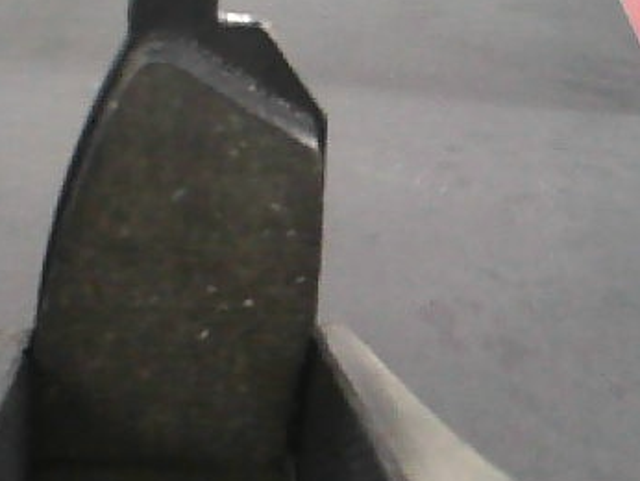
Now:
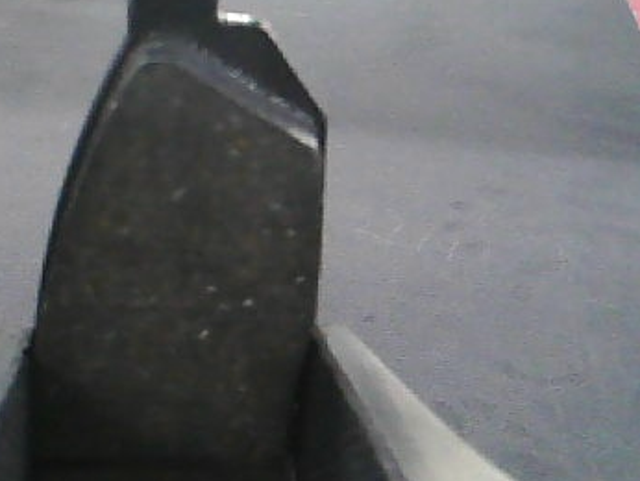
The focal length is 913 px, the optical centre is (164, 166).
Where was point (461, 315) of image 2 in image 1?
[452, 234]
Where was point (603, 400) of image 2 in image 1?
[574, 298]
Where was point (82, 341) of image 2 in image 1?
moved
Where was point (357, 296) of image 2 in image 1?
[362, 220]
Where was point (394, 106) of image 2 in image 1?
[394, 67]
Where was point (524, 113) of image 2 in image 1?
[512, 73]
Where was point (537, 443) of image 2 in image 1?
[515, 330]
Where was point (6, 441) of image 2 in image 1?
on the gripper
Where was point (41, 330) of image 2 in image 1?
on the gripper
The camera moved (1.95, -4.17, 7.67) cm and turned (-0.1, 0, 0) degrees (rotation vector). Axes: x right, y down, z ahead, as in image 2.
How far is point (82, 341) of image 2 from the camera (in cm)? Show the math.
Same point in image 1: it moved, so can't triangulate
Depth by eye ≈ 11.9 cm
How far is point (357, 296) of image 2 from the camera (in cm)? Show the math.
Same point in image 1: (362, 220)
Lens distortion: small
Without the rotation = (362, 220) rotated by (0.1, 0, 0) degrees = (362, 218)
Parallax in y = 218 - 296 = -78 px
Pixels from centre = 218 - 166 = 52 px
Depth = (focal length × move down - pixels from centre × move ahead) / parallax = (913 × (-4.17) - 52 × 7.67) / (-78) = (-3807.21 - 398.84) / (-78) = -4206.05 / (-78) = 53.9 cm
